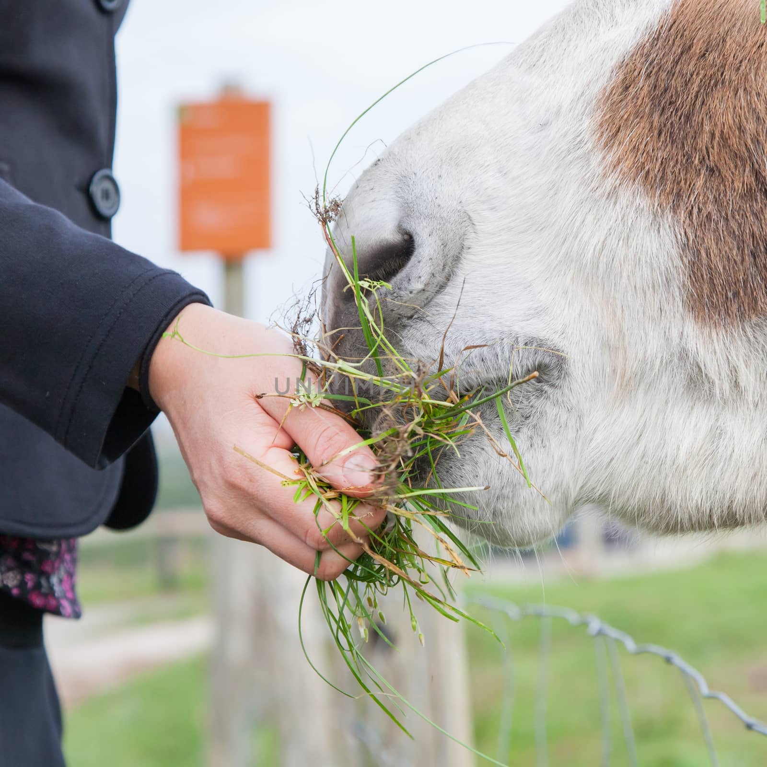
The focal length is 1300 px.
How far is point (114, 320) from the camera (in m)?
1.160
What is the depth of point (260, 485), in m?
1.134
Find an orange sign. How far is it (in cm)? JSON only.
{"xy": [225, 176], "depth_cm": 324.0}
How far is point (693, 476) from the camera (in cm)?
131.6
